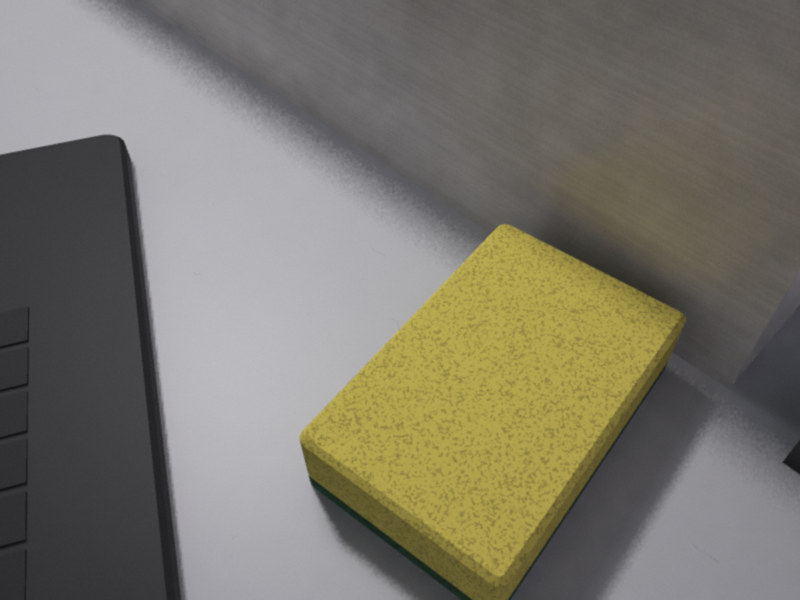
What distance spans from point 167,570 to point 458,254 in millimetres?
160

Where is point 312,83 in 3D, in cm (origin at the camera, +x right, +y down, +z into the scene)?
(-4.0, -9.9, 35.1)

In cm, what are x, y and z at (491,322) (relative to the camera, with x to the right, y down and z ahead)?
(3.0, 0.7, 25.0)

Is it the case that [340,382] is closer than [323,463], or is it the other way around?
[323,463]

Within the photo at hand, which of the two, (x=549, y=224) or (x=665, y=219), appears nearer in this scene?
(x=665, y=219)

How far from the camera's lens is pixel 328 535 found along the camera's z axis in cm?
23.8

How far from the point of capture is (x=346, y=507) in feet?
0.783

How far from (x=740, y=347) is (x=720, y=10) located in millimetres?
112

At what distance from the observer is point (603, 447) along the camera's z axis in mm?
230

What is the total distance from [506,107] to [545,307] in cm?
7.2

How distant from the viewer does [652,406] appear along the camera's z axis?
0.265m

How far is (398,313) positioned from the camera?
0.960 ft

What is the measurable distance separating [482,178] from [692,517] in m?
0.144

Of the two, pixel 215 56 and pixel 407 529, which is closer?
pixel 407 529

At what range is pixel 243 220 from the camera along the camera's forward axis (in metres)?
0.326

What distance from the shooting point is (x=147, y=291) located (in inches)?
11.89

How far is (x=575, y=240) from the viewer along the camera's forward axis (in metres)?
0.282
